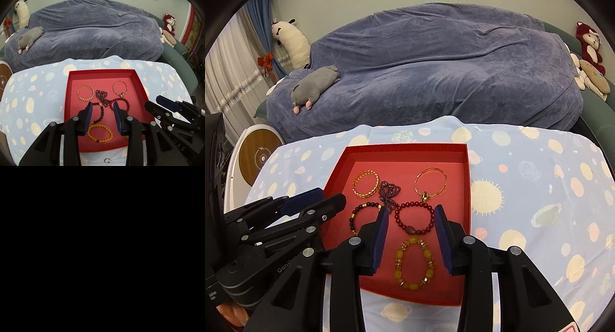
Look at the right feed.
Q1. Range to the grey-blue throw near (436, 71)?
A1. ~71.1 centimeters

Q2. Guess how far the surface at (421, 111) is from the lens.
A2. ~75.1 centimeters

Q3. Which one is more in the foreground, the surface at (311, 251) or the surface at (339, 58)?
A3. the surface at (311, 251)

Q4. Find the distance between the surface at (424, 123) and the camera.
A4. ~39.0 centimeters

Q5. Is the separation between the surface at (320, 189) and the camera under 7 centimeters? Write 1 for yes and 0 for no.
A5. 0

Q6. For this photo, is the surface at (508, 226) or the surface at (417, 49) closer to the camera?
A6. the surface at (508, 226)

